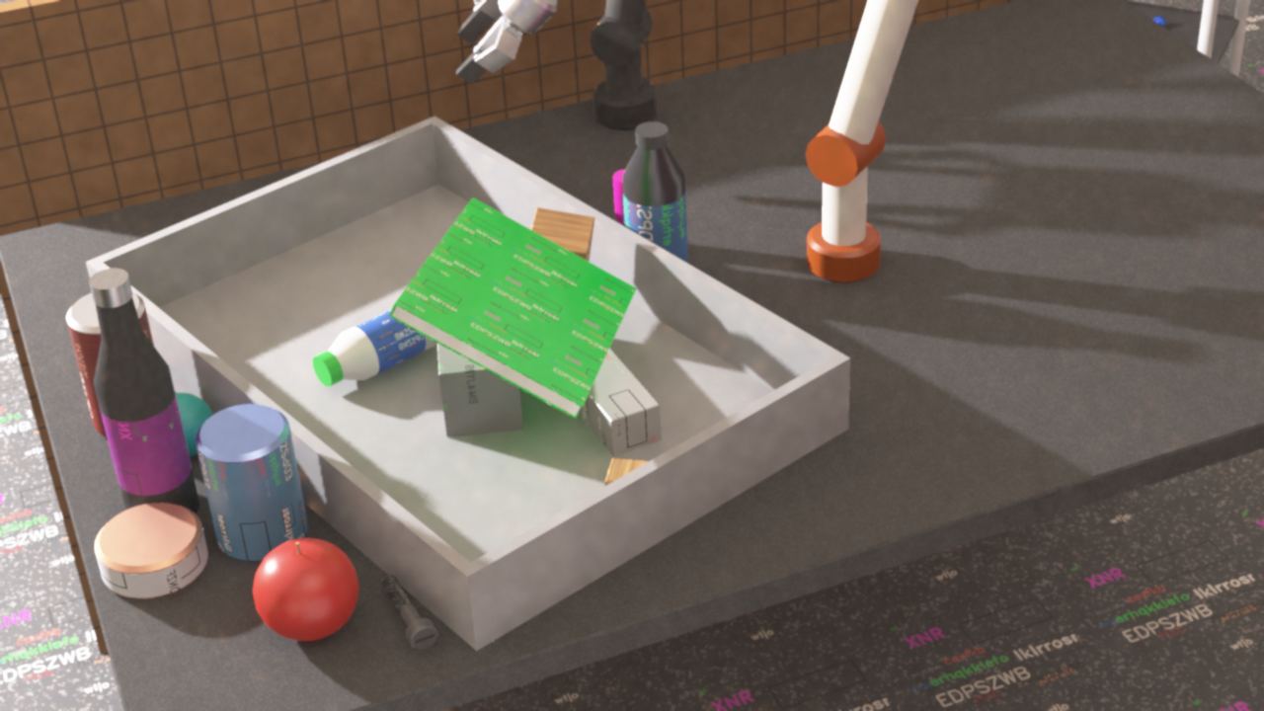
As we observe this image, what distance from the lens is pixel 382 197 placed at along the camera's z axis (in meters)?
2.019

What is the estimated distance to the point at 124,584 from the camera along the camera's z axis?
1.542m

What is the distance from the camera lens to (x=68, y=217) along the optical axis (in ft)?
6.939

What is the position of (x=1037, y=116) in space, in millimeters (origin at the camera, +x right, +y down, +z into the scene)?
(440, -260, 2129)

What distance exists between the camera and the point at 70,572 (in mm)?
2572

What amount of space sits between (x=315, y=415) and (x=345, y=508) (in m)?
0.182

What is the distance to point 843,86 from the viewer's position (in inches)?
69.94

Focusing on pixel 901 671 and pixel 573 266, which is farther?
pixel 901 671

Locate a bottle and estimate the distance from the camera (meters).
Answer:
(138, 403), 1.545 meters

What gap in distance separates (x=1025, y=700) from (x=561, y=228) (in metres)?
0.902

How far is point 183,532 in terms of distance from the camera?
61.58 inches

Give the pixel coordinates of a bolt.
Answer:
[417, 625]

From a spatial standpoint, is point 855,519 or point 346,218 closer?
point 855,519

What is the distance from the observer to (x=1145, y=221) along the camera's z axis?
194.4cm

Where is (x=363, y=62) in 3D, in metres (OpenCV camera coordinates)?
(-0.294, -0.321, 2.152)

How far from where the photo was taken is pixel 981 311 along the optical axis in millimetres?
1829

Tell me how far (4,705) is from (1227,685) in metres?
1.464

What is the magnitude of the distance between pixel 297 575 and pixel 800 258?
0.666 metres

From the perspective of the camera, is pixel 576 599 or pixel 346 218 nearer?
pixel 576 599
